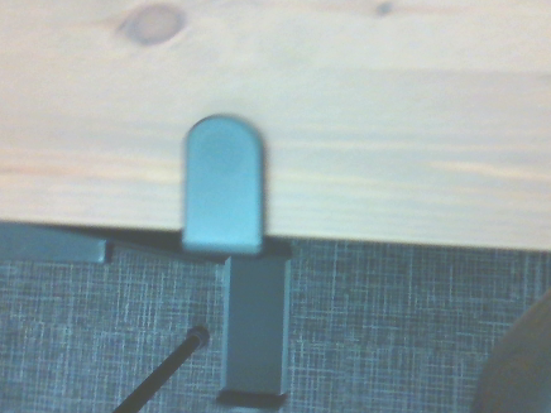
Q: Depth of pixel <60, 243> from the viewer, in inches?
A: 27 in
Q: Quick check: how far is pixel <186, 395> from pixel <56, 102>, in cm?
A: 78 cm
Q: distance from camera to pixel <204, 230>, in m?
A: 0.36 m
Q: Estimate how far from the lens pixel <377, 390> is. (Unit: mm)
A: 1067 mm
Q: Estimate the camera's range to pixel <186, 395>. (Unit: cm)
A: 110 cm
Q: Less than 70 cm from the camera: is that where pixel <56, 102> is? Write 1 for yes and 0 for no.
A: 1
